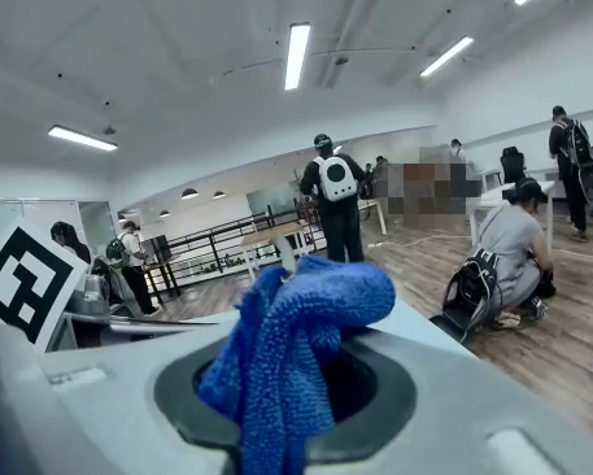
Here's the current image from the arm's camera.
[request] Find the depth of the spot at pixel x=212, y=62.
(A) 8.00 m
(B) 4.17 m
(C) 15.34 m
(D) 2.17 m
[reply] D
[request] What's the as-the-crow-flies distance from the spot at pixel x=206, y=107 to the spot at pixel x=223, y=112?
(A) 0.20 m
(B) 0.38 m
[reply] B
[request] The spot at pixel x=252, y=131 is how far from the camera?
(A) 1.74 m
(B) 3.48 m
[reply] B
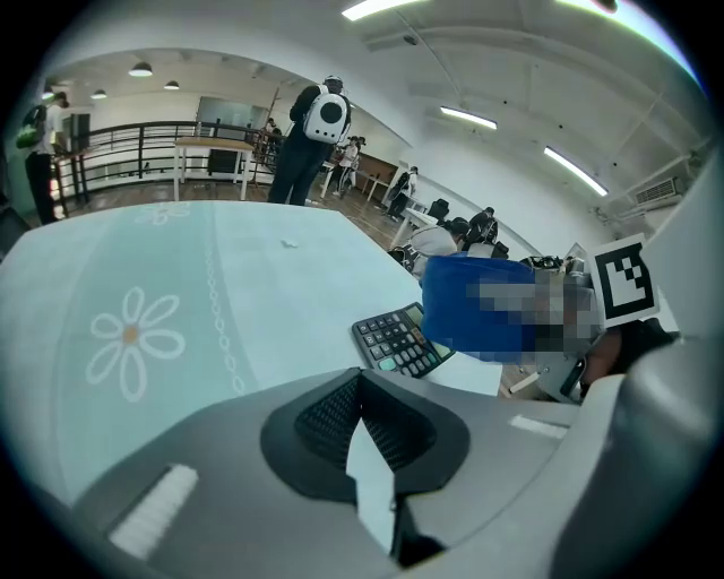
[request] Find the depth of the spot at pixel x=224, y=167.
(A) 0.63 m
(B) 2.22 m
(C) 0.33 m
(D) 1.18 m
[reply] B
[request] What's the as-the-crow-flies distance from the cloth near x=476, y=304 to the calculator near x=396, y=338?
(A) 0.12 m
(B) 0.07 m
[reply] A
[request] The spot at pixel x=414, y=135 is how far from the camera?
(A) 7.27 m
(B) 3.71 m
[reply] B
